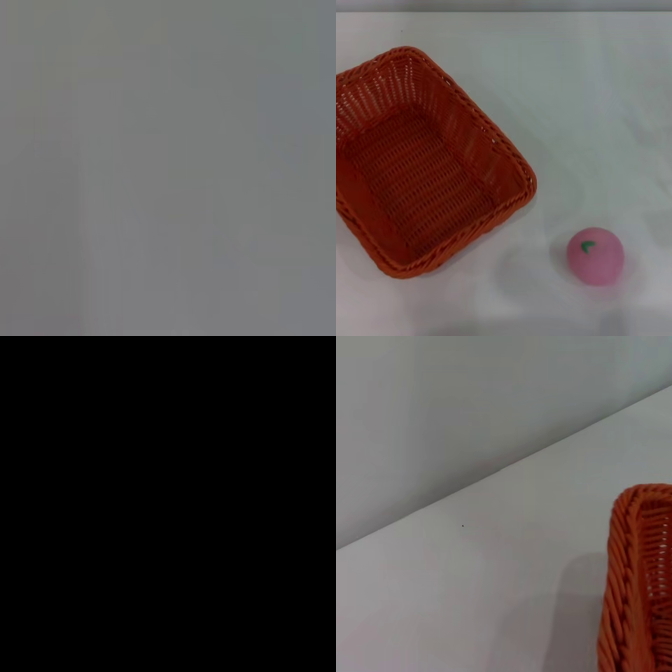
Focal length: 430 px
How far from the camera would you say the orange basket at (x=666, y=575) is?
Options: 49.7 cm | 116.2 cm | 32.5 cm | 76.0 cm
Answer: 32.5 cm
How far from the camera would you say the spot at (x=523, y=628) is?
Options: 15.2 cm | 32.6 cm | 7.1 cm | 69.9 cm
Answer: 32.6 cm
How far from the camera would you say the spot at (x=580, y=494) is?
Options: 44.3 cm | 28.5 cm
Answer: 44.3 cm
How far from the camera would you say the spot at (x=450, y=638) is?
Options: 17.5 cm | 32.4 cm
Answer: 32.4 cm
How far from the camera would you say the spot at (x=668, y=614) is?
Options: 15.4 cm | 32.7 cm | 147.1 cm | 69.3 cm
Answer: 32.7 cm
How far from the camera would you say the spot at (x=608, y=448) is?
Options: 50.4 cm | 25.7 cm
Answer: 50.4 cm
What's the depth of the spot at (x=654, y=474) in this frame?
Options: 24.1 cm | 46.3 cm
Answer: 46.3 cm
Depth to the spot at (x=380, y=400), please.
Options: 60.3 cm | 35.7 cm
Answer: 35.7 cm
